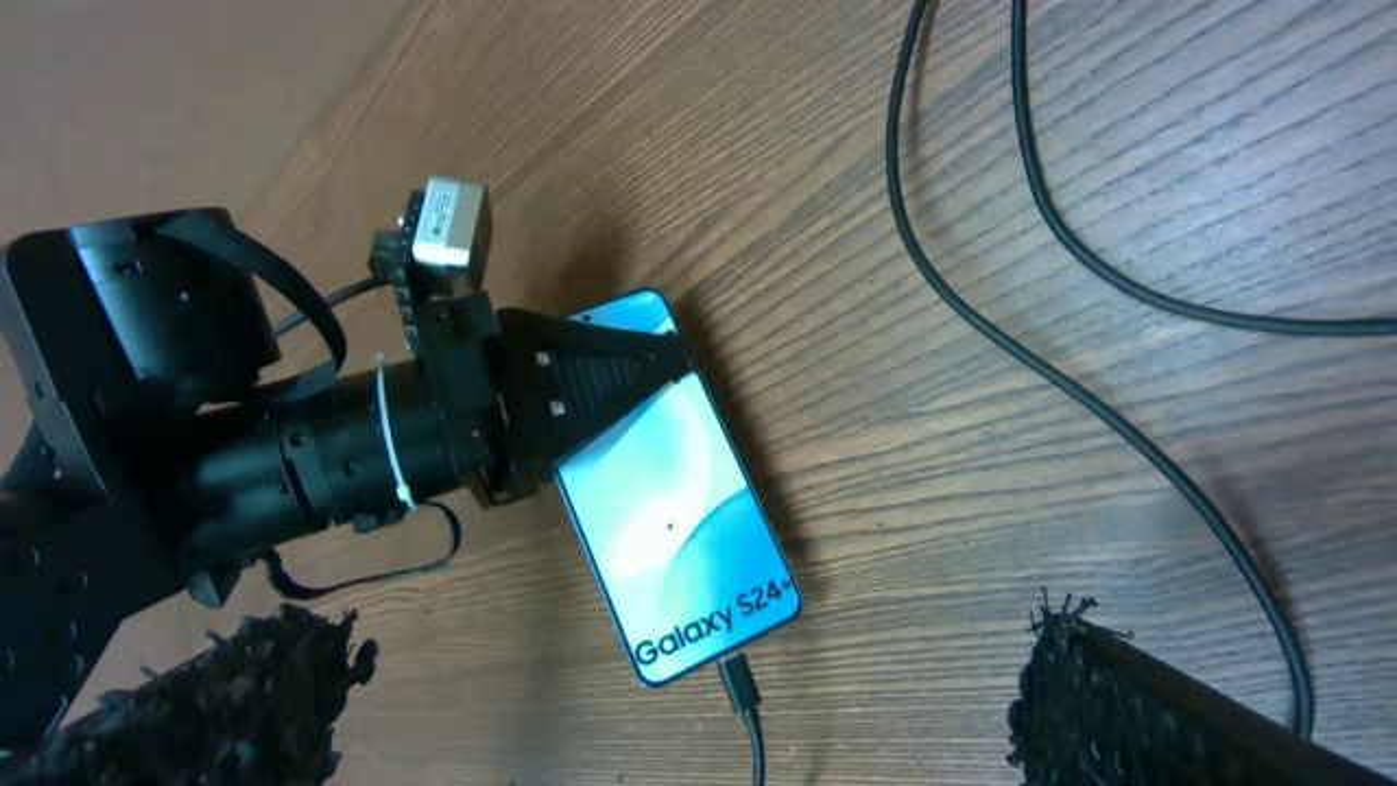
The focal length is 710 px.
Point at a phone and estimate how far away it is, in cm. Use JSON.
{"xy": [690, 570], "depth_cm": 29.3}
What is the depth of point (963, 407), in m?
0.277
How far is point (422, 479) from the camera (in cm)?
26.9
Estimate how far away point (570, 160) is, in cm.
40.1
